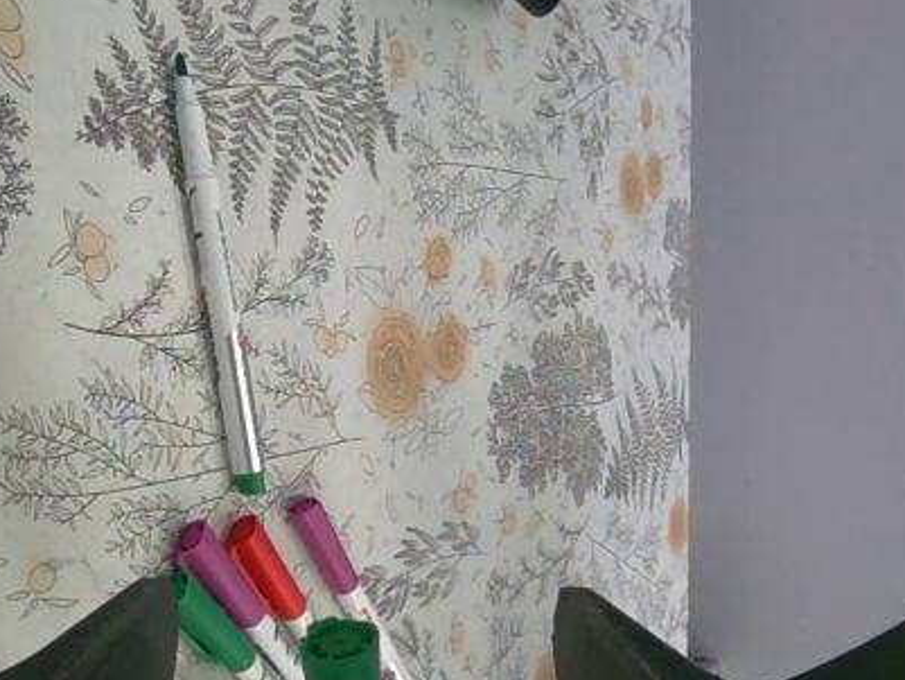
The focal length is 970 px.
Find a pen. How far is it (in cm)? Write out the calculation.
Location: (197, 154)
Endpoints: (182, 54), (250, 494)
Size in the image = sqrt((250 - 182)**2 + (494 - 54)**2) = 445 px
True size ~ 13.5 cm
Distance = focal length * true size / size in the image = 970 * 13.5 / 445 = 29.4 cm
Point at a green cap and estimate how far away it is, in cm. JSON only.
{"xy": [341, 640], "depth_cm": 15.1}
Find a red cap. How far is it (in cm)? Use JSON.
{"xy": [249, 543], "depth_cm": 31.3}
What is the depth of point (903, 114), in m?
0.64
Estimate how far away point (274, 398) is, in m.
0.33
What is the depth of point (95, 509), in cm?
27.4
